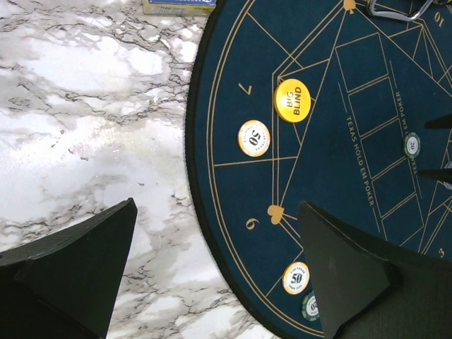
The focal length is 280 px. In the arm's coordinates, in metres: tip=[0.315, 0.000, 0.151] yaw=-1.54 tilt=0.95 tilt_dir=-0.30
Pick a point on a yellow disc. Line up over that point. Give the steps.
Yellow disc: pixel (292, 97)
Where the gripper would land: (164, 193)
Offset right in the picture ≈ 0.146 m
Offset up in the picture ≈ 0.109 m
Picture right, in the arm's axes = (cos(yaw), sin(yaw)) = (cos(-1.54), sin(-1.54)) = (0.031, -1.000)
Picture up, in the arm's axes = (-sin(yaw), cos(yaw)) = (1.000, 0.031)
Move = offset right × picture right + offset up × picture up = 0.146 × (0.031, -1.000) + 0.109 × (1.000, 0.031) = (0.114, -0.143) m
New position = tip + move = (0.315, 0.000) + (0.114, -0.143) = (0.429, -0.143) m
Distance to move = √(0.114² + (-0.143)²) = 0.183 m
Lined up already (within 0.02 m)? 0.183 ≥ 0.02, so no
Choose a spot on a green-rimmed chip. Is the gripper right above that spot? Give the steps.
Green-rimmed chip: pixel (309, 311)
Where the gripper would land: (164, 193)
Offset right in the picture ≈ 0.185 m
Offset up in the picture ≈ -0.157 m
Picture right, in the arm's axes = (cos(yaw), sin(yaw)) = (cos(-1.54), sin(-1.54)) = (0.031, -1.000)
Picture up, in the arm's axes = (-sin(yaw), cos(yaw)) = (1.000, 0.031)
Move = offset right × picture right + offset up × picture up = 0.185 × (0.031, -1.000) + (-0.157) × (1.000, 0.031) = (-0.151, -0.190) m
New position = tip + move = (0.315, 0.000) + (-0.151, -0.190) = (0.164, -0.190) m
Distance to move = √((-0.151)² + (-0.190)²) = 0.243 m
Lined up (within 0.02 m)? 0.243 ≥ 0.02, so no
